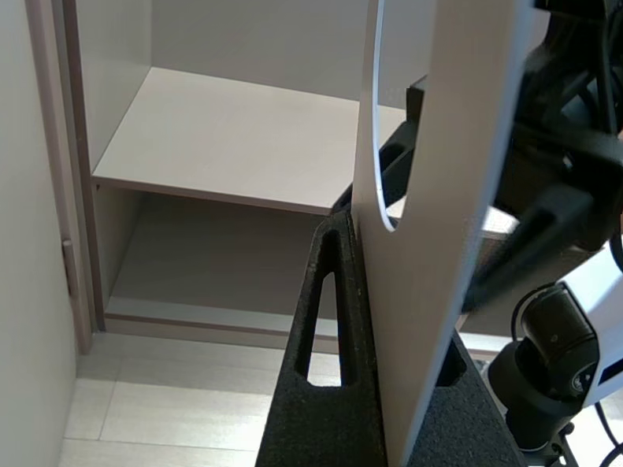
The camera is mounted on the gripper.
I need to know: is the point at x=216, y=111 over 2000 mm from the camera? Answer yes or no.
no
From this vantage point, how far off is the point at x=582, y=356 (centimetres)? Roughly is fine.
39 cm
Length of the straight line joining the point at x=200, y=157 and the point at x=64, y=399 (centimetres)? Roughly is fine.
50 cm
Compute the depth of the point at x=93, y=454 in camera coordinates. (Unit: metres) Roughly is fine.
0.92 m
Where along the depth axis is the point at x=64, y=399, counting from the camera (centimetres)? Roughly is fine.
88 cm
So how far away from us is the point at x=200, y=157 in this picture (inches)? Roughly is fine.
38 in
